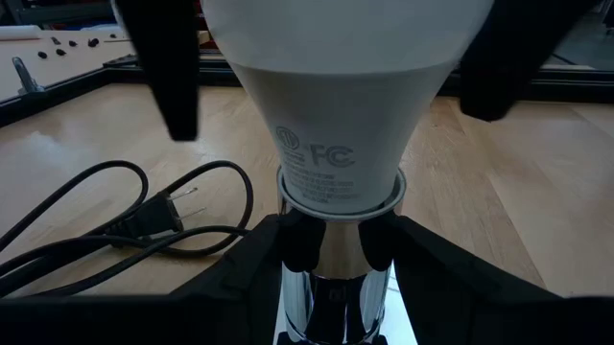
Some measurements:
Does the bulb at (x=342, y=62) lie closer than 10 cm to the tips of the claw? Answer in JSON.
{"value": true}
